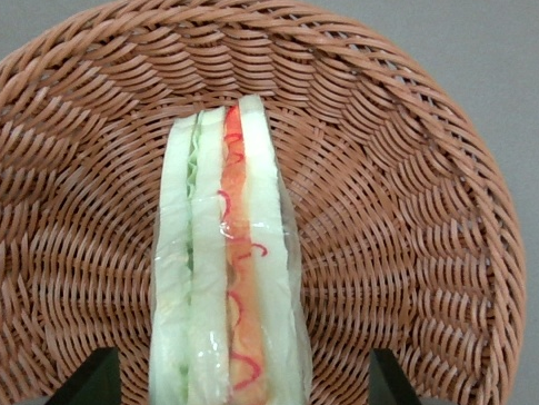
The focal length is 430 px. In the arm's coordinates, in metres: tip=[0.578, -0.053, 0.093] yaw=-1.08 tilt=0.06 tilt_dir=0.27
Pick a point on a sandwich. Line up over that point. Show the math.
Sandwich: pixel (227, 302)
Where the gripper would land: (247, 356)
Error right in the picture ≈ -0.006 m
Error up in the picture ≈ 0.027 m
Picture right, in the arm's axes = (cos(yaw), sin(yaw)) = (cos(-1.08), sin(-1.08)) = (0.471, -0.882)
Picture up, in the arm's axes = (-sin(yaw), cos(yaw)) = (0.882, 0.471)
Move = error right × picture right + error up × picture up = -0.006 × (0.471, -0.882) + 0.027 × (0.882, 0.471) = (0.021, 0.018) m
New position = tip + move = (0.578, -0.053) + (0.021, 0.018) = (0.599, -0.035) m
Length of the move = √(0.021² + 0.018²) = 0.028 m
Lined up to begin with (within 0.02 m)? 0.028 ≥ 0.02, so no
